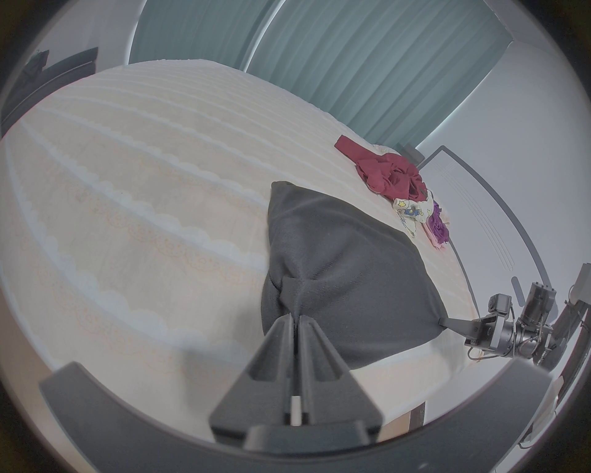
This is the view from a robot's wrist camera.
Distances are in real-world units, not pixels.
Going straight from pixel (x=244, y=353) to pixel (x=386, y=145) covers 196.1 cm.
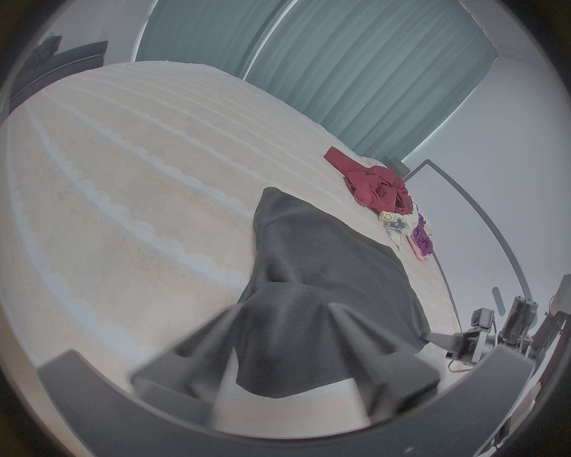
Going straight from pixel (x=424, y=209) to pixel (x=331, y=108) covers 117.6 cm.
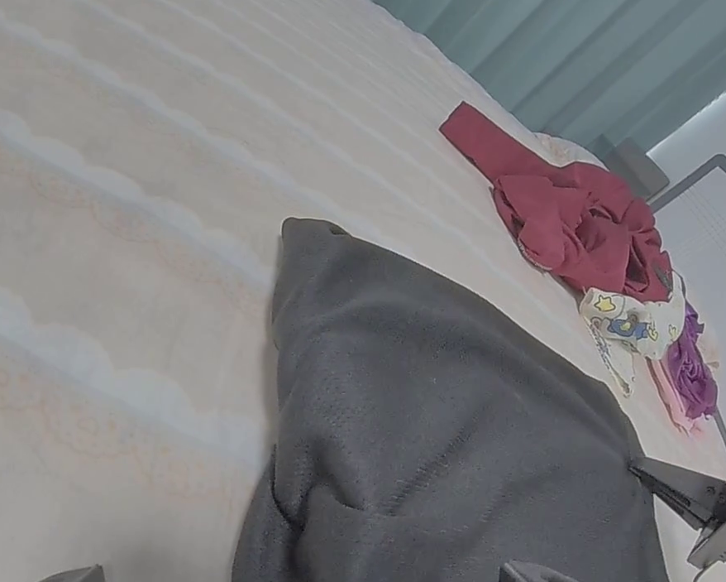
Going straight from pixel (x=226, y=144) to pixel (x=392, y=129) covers 22.6 cm.
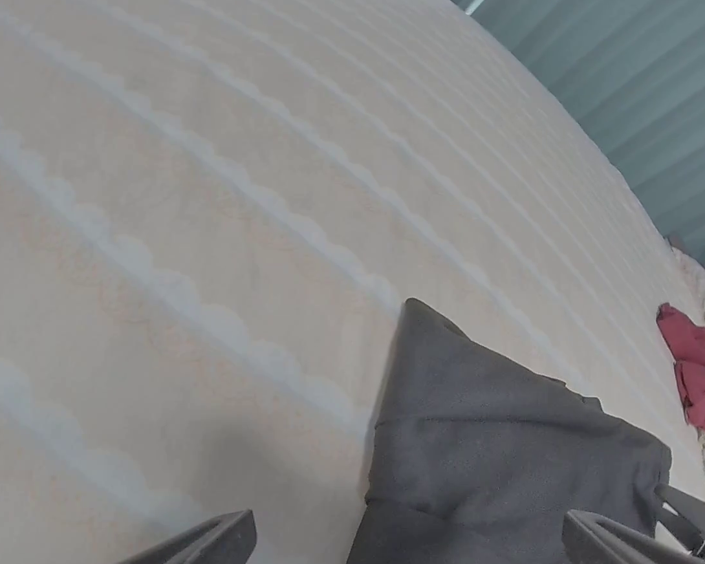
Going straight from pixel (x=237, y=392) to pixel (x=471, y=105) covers 48.6 cm.
